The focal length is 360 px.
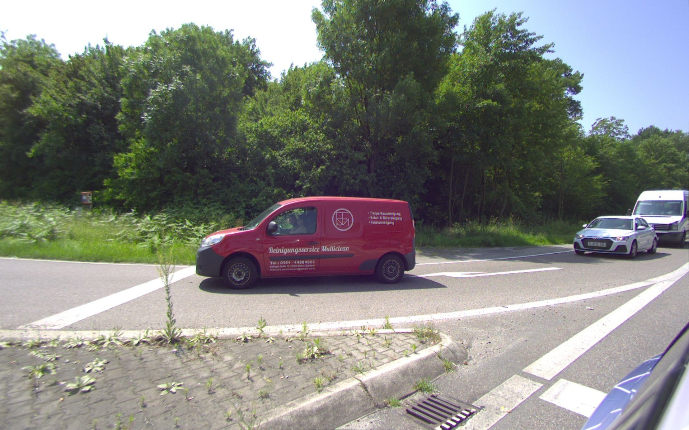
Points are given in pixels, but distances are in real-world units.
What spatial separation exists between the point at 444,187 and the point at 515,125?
5707mm

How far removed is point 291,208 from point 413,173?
12034 mm

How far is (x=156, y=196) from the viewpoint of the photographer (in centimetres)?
1571

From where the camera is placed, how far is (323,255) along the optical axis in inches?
278

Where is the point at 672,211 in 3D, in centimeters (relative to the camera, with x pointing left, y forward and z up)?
(-1520, 1628, -5)

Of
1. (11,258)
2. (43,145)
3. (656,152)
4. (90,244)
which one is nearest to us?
(11,258)

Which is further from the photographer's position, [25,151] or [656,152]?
[656,152]

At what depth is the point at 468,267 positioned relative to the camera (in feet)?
31.5

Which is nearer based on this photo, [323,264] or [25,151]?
[323,264]

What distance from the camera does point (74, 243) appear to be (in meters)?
10.8

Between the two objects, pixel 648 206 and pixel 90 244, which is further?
pixel 648 206

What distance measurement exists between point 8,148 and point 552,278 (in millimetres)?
29529

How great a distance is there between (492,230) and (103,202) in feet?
67.3

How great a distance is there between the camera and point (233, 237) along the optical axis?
6.66 m

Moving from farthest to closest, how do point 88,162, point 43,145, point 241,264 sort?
point 88,162, point 43,145, point 241,264

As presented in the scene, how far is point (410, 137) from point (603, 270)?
9.27m

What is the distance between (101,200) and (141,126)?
4632 millimetres

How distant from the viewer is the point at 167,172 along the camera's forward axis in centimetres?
1612

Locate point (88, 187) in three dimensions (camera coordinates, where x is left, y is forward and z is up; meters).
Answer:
(14.89, 21.10, 1.34)

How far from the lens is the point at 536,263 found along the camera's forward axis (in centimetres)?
1038

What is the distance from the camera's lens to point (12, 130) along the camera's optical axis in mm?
21624

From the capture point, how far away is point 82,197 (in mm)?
17233

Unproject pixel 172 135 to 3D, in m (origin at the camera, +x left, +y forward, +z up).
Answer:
(7.02, 14.96, 3.04)
